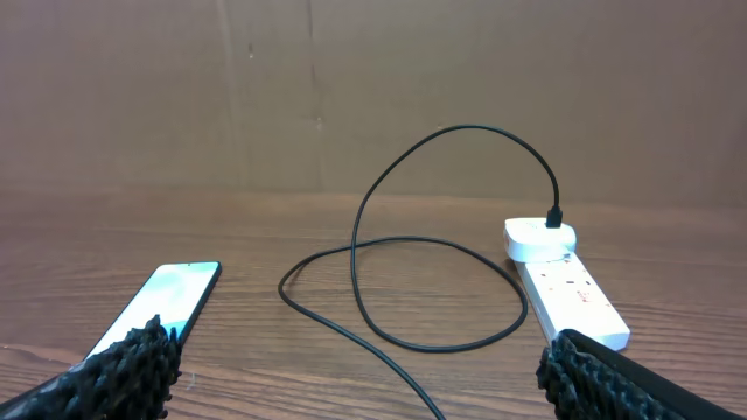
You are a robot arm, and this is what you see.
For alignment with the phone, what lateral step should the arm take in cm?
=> 20.8 centimeters left.
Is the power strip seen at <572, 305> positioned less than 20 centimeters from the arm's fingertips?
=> No.
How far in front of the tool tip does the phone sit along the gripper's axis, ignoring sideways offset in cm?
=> Roughly 24.7 centimeters.
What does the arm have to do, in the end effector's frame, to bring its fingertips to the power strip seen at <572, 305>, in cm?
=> 18.0 centimeters right / 14.8 centimeters down / 20.1 centimeters forward.
